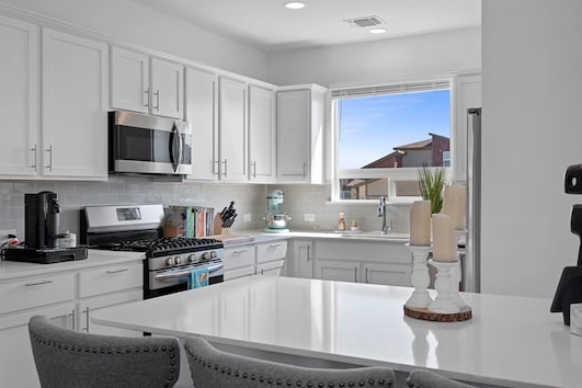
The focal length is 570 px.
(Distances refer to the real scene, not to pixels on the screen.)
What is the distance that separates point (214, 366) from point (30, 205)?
2664 mm

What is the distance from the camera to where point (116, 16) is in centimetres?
429

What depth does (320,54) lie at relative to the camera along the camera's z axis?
5.81 metres

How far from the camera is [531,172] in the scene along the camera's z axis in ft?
9.57

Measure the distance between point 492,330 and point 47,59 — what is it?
9.54 feet

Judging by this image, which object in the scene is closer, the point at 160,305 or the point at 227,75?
the point at 160,305

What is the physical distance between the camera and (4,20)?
313cm

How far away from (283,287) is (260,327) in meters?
0.63

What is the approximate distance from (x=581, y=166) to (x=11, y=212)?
3.18 metres

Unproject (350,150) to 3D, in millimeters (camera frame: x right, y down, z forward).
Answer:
(598, -437, 5782)

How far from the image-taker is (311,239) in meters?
5.19

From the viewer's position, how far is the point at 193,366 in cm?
127

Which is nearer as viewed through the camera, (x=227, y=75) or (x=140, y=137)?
(x=140, y=137)

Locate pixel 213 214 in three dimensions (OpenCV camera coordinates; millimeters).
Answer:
(-688, 179, 5091)

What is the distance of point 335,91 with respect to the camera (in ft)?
18.8

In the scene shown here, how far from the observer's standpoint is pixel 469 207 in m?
3.13

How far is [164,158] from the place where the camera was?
4.21 m

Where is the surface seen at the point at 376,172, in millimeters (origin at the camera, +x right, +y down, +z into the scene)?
(838, -210, 5611)

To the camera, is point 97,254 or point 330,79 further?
point 330,79

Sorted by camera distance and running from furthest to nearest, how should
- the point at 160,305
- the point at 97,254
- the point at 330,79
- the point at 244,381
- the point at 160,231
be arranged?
the point at 330,79 > the point at 160,231 > the point at 97,254 > the point at 160,305 > the point at 244,381

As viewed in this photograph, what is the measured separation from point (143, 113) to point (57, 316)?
158 cm

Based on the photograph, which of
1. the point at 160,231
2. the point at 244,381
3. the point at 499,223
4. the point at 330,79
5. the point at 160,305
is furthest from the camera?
the point at 330,79

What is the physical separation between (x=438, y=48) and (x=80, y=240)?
3473 mm
